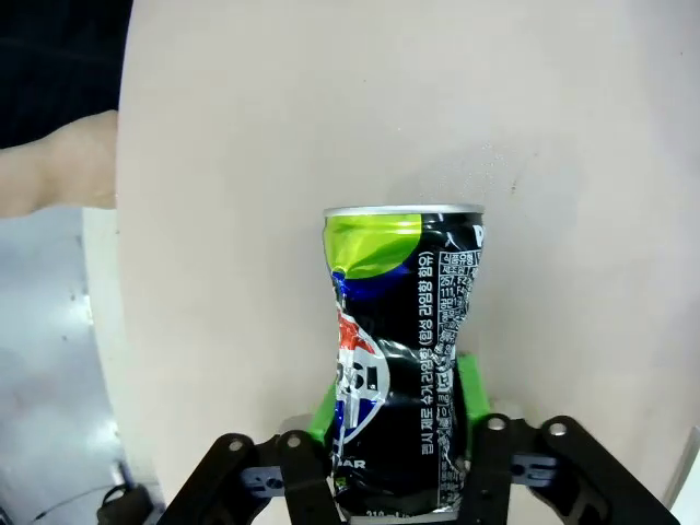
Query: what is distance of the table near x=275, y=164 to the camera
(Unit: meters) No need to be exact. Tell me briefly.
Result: Roughly 0.15 meters from the viewpoint.
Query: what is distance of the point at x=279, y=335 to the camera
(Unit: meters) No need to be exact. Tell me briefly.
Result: Roughly 0.16 meters from the viewpoint.
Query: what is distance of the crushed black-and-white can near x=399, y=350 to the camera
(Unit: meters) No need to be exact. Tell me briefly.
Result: Roughly 0.10 meters from the viewpoint.
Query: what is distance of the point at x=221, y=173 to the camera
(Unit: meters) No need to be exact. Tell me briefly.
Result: Roughly 0.15 meters from the viewpoint.
